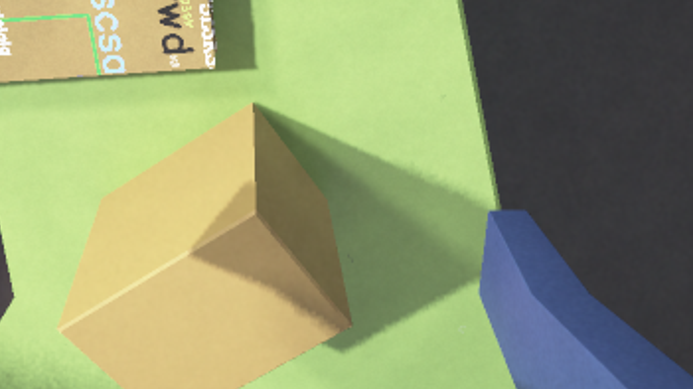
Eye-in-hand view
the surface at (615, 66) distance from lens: 1.047 m
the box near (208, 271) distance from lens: 0.182 m
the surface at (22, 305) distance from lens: 0.263 m
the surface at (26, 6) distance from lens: 0.194 m
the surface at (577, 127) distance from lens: 1.092 m
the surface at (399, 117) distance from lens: 0.243 m
